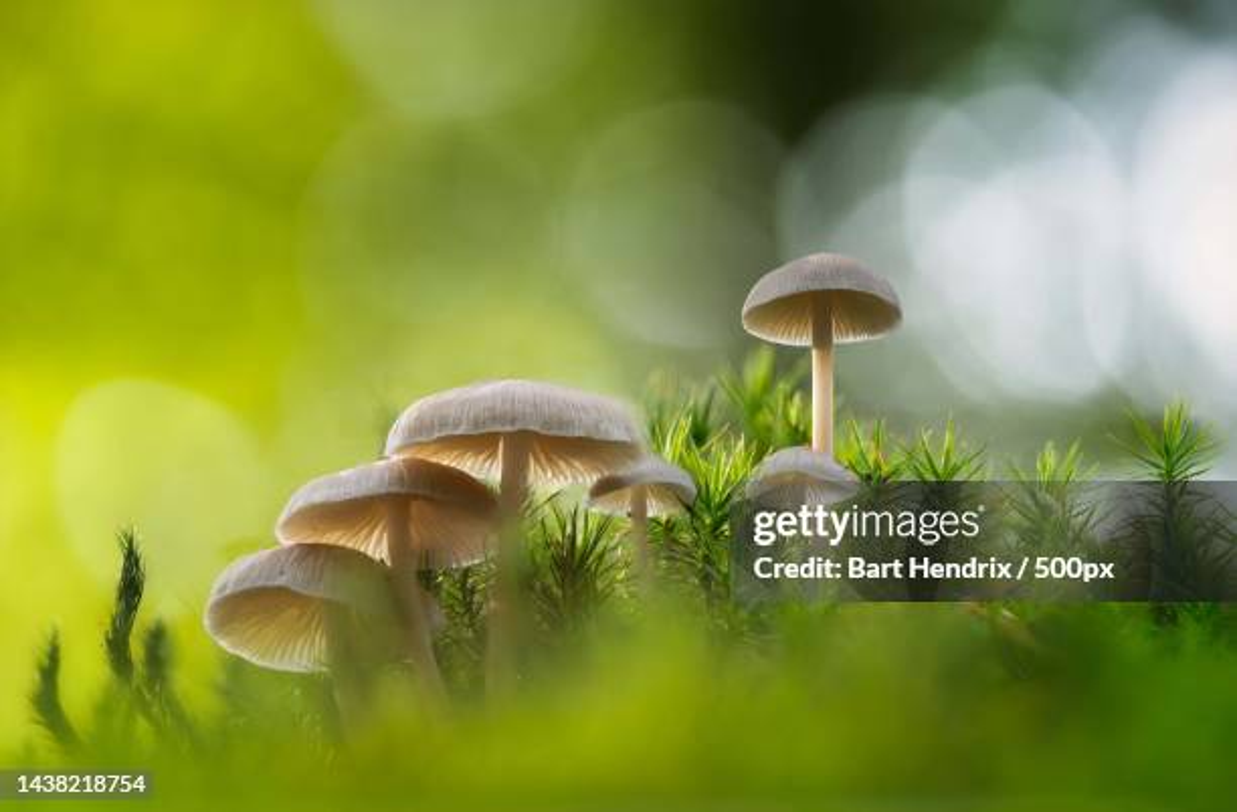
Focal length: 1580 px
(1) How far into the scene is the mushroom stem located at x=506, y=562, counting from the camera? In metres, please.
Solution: approximately 0.203 metres
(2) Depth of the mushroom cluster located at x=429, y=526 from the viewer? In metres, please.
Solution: approximately 0.221 metres
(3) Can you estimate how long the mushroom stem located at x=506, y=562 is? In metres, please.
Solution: approximately 0.032 metres
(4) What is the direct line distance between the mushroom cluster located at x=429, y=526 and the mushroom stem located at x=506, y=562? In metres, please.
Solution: approximately 0.022 metres
